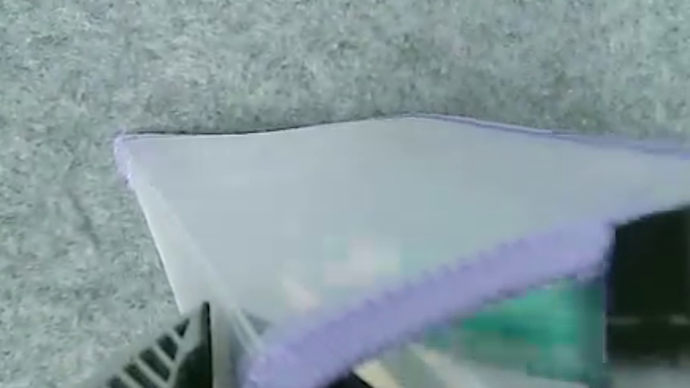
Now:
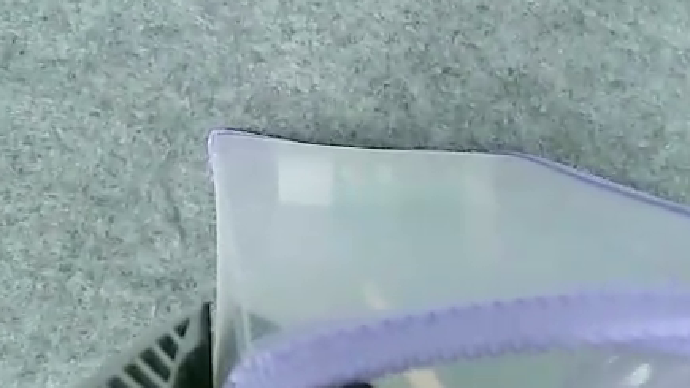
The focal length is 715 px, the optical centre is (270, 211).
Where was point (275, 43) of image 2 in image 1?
[167, 38]
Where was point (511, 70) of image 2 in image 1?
[407, 36]
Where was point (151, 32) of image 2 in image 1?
[39, 43]
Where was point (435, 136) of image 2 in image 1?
[339, 111]
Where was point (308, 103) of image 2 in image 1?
[208, 94]
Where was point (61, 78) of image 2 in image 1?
out of view
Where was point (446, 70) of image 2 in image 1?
[342, 44]
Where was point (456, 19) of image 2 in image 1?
out of view
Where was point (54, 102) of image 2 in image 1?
out of view
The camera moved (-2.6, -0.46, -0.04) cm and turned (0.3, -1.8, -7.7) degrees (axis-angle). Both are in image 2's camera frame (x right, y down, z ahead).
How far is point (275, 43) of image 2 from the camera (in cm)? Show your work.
Match in image 1: (167, 38)
Lens distortion: small
Corrected for the turn = (167, 38) rotated by (-0.3, 1.8, 7.7) degrees = (214, 32)
Shift in x = 214 - 275 = -61 px
Pixels from centre = 214 - 270 = -56 px
Depth = (focal length × move right - pixels from centre × move ahead) / shift = (715 × (-2.6) - (-56) × (-0.04)) / (-61) = (-1859 - 2.24) / (-61) = -1861.24 / (-61) = 30.5 cm
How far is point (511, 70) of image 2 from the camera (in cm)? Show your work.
Match in image 1: (407, 36)
Lens distortion: small
Corrected for the turn = (407, 36) rotated by (-0.3, 1.8, 7.7) degrees = (452, 60)
Shift in x = 452 - 511 = -59 px
Pixels from centre = 452 - 270 = 182 px
Depth = (focal length × move right - pixels from centre × move ahead) / shift = (715 × (-2.6) - 182 × (-0.04)) / (-59) = (-1859 - (-7.28)) / (-59) = -1851.72 / (-59) = 31.4 cm
